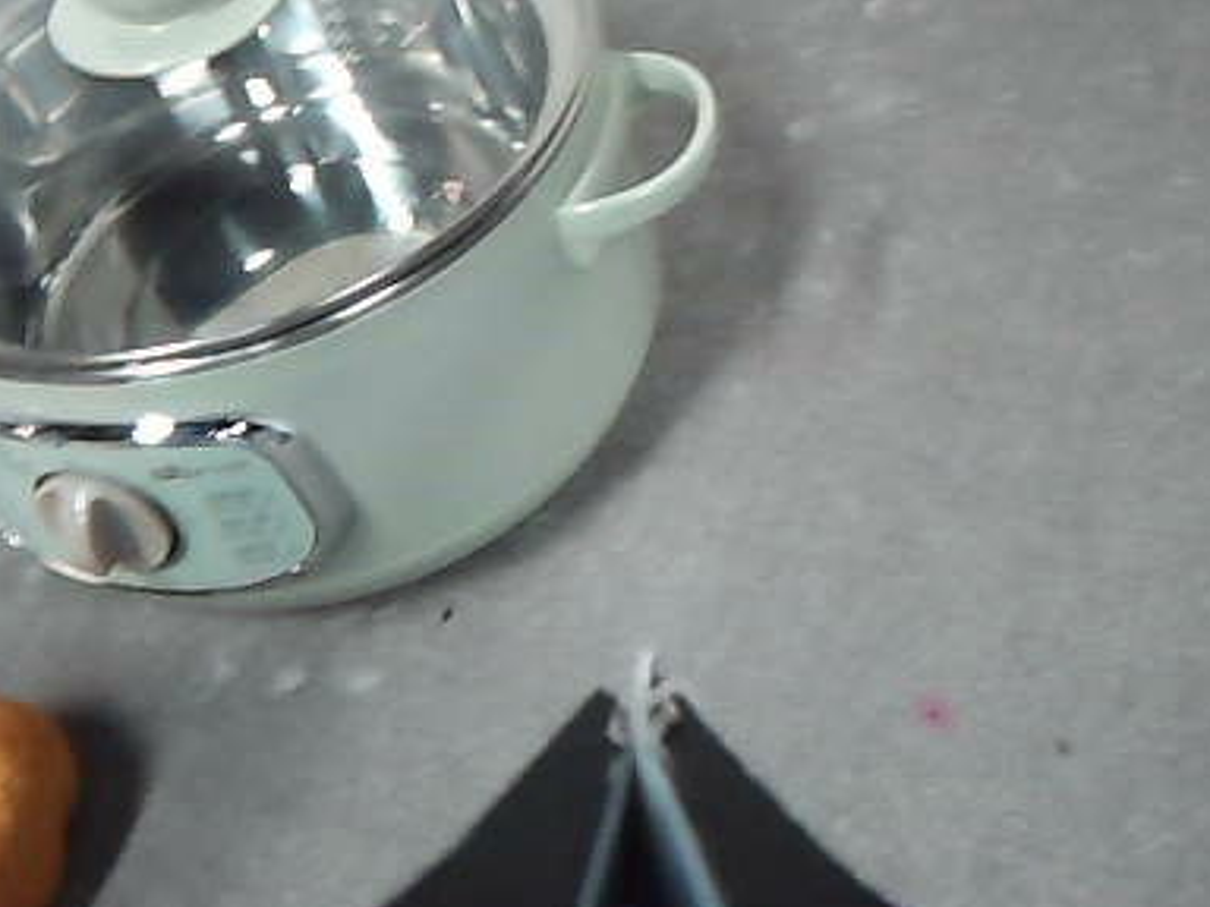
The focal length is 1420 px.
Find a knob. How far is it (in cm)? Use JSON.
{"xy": [108, 530], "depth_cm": 39.2}
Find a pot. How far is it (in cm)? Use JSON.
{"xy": [234, 206], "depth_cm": 53.2}
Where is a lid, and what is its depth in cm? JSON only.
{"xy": [234, 96], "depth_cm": 50.3}
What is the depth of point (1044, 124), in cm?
56.1
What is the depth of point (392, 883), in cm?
41.1
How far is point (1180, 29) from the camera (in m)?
0.582
